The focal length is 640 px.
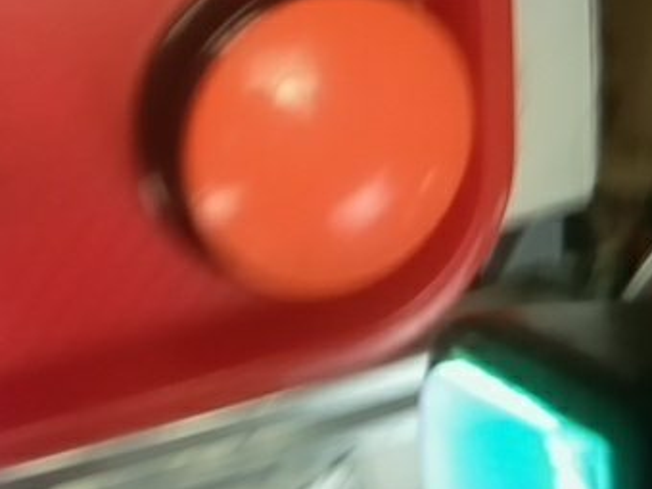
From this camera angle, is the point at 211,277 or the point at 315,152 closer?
the point at 315,152

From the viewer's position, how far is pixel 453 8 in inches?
7.08

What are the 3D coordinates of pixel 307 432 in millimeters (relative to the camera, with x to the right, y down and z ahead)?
(-5, 60, 209)

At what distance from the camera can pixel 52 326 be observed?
175 millimetres

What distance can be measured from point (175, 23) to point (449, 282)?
114mm

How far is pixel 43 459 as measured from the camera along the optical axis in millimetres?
181

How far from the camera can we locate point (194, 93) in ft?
0.451

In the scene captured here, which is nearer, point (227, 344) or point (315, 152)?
point (315, 152)

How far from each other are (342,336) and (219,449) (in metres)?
0.052

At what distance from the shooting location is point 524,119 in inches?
8.49

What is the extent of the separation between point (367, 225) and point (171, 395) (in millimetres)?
80

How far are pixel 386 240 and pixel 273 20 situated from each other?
0.062 metres

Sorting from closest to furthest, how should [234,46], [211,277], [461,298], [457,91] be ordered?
[234,46]
[457,91]
[211,277]
[461,298]

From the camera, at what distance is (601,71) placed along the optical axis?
0.220m

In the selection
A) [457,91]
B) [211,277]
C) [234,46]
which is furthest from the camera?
[211,277]

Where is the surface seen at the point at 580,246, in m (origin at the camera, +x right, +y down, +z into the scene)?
(0.090, 0.001, 0.243)

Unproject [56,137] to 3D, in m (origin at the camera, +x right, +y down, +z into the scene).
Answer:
(-0.070, -0.028, 0.157)

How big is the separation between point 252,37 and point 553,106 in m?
0.122

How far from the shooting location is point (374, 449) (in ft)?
0.726

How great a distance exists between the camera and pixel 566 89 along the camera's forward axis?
0.218 meters

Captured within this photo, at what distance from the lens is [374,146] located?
0.154m

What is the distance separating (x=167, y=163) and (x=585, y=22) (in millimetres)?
147

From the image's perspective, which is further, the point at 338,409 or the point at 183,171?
the point at 338,409
